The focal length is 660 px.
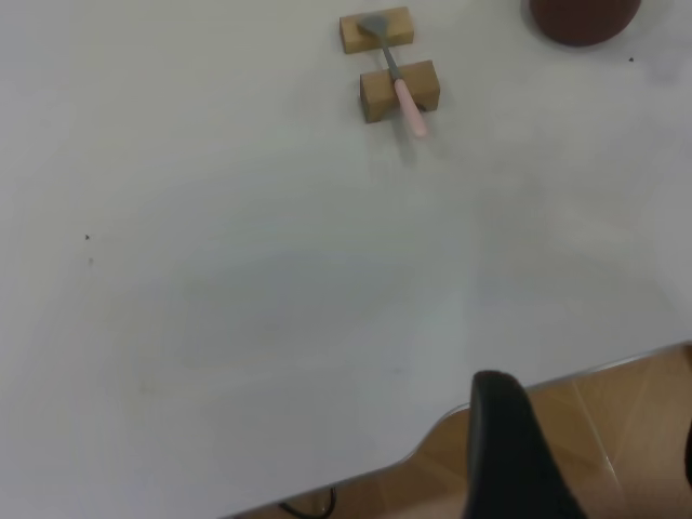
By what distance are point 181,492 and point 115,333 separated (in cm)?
12.1

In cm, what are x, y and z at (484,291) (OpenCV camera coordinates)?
(9.4, 1.7, 47.5)

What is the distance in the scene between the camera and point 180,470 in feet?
1.402

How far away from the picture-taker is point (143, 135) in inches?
21.25

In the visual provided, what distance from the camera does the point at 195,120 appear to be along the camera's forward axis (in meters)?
0.545

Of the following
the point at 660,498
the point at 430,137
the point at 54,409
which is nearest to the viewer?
the point at 54,409

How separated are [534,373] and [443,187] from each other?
15.7 cm

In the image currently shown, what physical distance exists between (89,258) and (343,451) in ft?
0.772

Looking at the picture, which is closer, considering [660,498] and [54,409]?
[54,409]

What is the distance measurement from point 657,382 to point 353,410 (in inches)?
40.78

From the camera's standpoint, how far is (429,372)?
45.1cm

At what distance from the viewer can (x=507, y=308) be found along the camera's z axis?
469mm

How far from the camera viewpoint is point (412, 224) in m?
0.499

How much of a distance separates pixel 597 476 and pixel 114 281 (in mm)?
1024

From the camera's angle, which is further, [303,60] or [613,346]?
[303,60]

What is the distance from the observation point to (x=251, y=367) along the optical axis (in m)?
0.455

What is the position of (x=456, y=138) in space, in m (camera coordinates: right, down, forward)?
(0.083, -0.103, 0.531)

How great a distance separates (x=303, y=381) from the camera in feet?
1.477

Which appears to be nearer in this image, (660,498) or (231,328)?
(231,328)

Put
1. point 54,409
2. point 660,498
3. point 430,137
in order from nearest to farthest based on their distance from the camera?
point 54,409 → point 430,137 → point 660,498

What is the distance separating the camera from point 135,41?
58.3 cm

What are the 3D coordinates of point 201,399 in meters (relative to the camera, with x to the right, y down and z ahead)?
(-0.102, 0.089, 0.447)

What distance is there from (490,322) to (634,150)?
0.188 m
